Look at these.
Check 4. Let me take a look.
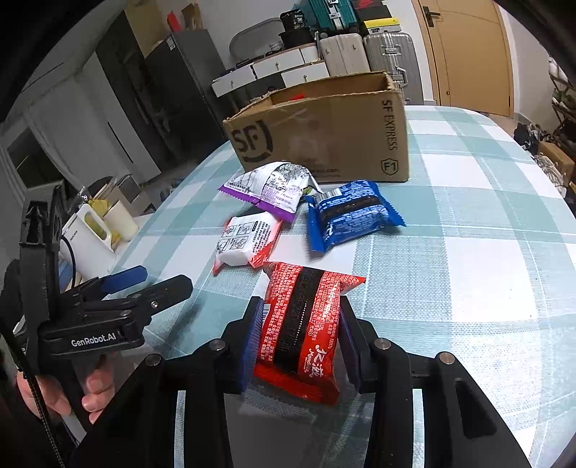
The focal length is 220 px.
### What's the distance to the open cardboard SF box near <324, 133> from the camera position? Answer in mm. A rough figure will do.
189

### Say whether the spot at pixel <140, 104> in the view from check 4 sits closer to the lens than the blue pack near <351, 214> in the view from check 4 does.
nope

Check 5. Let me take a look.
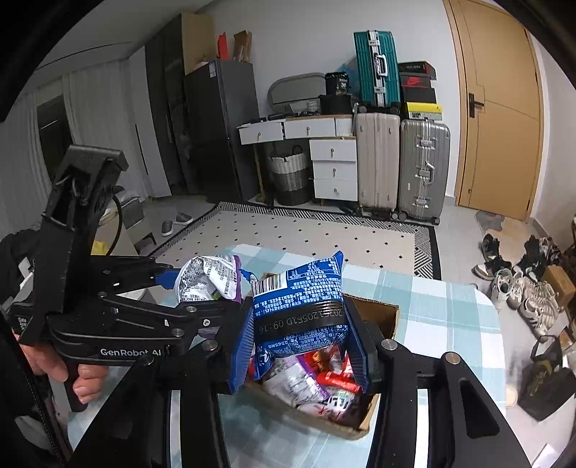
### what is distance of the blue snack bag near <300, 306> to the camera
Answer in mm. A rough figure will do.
104

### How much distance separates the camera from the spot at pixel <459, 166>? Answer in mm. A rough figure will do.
1463

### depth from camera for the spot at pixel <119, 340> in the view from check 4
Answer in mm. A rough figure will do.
81

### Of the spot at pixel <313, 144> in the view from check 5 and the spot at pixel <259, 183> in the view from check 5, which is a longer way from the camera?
spot at pixel <259, 183> in the view from check 5

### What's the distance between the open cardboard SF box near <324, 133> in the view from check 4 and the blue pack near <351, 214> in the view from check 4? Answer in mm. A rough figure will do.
91

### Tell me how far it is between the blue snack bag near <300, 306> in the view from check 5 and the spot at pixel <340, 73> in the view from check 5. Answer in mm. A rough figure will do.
1629

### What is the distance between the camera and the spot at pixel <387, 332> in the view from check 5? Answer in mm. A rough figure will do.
254

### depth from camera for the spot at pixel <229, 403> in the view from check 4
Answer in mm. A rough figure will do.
115

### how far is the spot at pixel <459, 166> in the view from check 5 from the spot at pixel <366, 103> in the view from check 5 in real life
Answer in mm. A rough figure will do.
1025

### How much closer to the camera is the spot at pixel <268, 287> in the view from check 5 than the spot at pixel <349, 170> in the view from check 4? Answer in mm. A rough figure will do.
100

